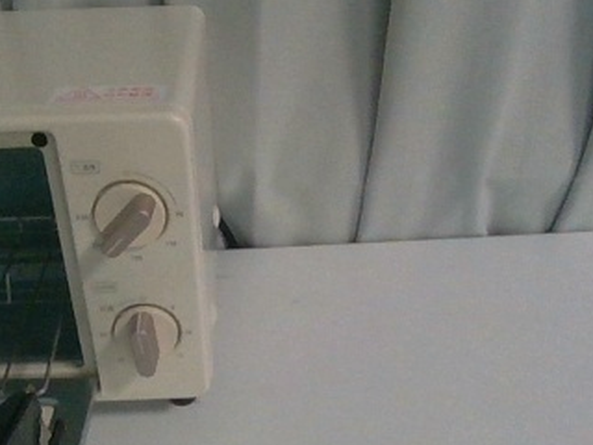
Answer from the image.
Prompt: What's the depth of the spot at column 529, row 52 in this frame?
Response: 21.1 inches.

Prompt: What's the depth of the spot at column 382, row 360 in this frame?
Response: 19.7 inches.

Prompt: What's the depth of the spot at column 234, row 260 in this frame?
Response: 23.7 inches.

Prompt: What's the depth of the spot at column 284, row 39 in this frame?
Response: 20.3 inches.

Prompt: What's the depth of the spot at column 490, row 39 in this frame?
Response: 20.6 inches.

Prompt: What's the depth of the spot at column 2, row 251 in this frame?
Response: 20.5 inches.

